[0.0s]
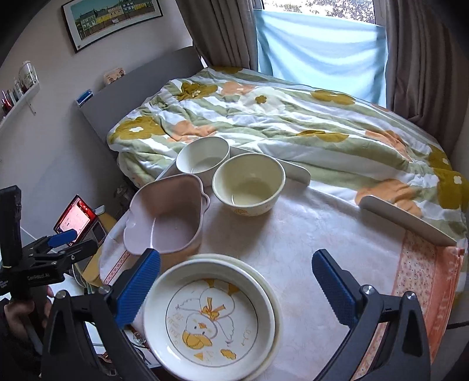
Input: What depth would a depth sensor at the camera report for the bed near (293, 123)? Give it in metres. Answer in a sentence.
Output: In this image, the depth of the bed near (293, 123) is roughly 0.728 m.
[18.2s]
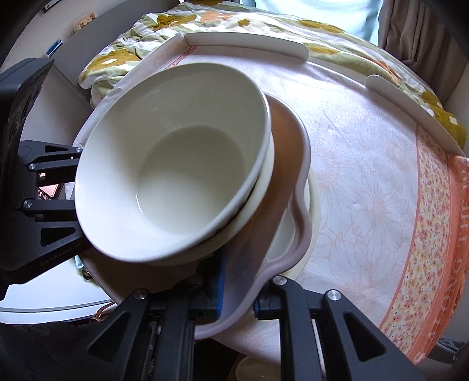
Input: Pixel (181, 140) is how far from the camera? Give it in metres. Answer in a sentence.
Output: Pixel (181, 140) has a depth from the camera of 0.133 m.
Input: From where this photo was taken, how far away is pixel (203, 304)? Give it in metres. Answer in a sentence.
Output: The camera sees pixel (203, 304) at a depth of 0.068 m.
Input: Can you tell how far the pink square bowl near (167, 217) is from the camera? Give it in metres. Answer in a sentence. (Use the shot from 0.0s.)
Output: The pink square bowl near (167, 217) lies at roughly 0.325 m from the camera.
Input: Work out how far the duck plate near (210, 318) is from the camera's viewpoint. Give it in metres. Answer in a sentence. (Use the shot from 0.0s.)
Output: In camera coordinates, the duck plate near (210, 318) has a depth of 0.200 m.
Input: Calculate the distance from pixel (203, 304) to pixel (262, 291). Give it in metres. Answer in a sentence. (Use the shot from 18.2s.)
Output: Pixel (203, 304) and pixel (262, 291) sit about 0.029 m from each other.
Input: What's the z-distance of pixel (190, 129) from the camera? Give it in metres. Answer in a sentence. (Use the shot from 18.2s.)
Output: Measured from the camera, pixel (190, 129) is 0.133 m away.
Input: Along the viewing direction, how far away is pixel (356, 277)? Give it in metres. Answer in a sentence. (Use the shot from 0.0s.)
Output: The camera's distance to pixel (356, 277) comes out to 0.202 m.
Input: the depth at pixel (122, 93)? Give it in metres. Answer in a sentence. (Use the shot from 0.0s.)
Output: Pixel (122, 93) appears at a camera distance of 0.821 m.
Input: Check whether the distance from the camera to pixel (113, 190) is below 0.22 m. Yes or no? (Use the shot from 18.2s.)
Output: yes
